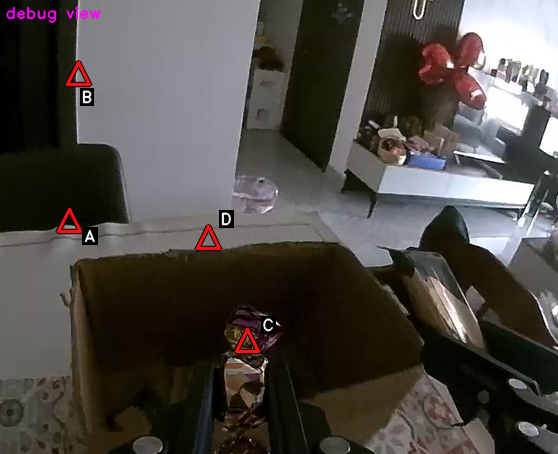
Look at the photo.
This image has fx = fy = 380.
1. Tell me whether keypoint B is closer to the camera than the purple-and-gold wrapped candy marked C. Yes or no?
No
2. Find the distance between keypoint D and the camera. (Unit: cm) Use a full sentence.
From the lens, keypoint D is about 59.6 cm away.
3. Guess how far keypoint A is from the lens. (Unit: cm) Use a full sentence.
The estimated depth of keypoint A from the camera is 56.9 cm.
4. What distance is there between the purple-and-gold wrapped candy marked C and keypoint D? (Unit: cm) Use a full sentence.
Keypoint D lies at a distance from the purple-and-gold wrapped candy marked C of about 48.6 cm.
